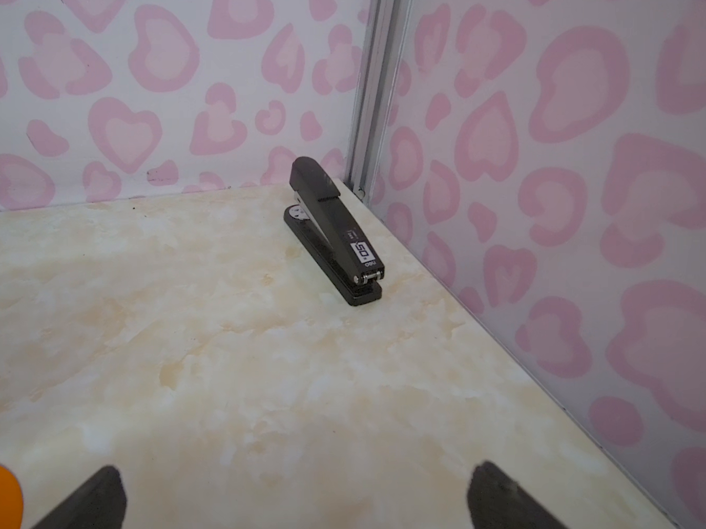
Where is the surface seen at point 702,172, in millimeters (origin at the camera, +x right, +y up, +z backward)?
(198, 49, -247)

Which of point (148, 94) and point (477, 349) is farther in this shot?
point (148, 94)

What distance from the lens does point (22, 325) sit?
21.5cm

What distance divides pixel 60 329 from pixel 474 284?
0.377 m

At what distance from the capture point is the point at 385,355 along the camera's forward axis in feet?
0.866

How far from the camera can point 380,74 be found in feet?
1.473

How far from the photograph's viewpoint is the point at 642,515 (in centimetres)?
21.3

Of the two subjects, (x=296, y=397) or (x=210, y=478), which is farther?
(x=296, y=397)

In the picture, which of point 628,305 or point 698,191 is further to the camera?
point 628,305

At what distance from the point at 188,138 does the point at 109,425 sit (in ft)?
1.057

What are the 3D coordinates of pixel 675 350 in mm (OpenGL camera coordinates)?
(203, -53, -264)

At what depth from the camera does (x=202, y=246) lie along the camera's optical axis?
1.055 feet

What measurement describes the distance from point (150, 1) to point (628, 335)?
18.92 inches

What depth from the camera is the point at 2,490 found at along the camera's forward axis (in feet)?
0.468

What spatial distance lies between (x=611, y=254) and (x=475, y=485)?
0.251 metres

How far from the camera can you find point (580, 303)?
1.017 ft

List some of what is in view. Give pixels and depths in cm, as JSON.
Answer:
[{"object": "black stapler", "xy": [338, 230], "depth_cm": 30.3}]

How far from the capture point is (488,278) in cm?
38.2
